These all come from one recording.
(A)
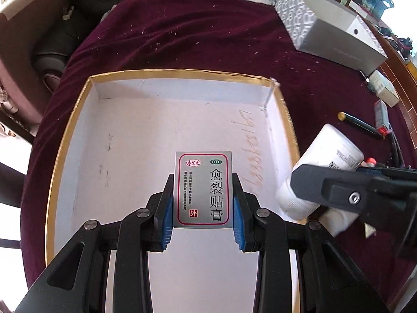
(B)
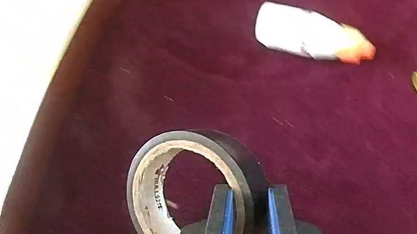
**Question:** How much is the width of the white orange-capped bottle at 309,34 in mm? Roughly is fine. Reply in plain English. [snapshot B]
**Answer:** To grasp the white orange-capped bottle at 309,34, the gripper must open about 29 millimetres.

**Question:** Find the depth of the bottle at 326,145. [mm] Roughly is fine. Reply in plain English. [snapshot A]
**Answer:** From where the picture was taken, the bottle at 326,145 is about 70 millimetres away.

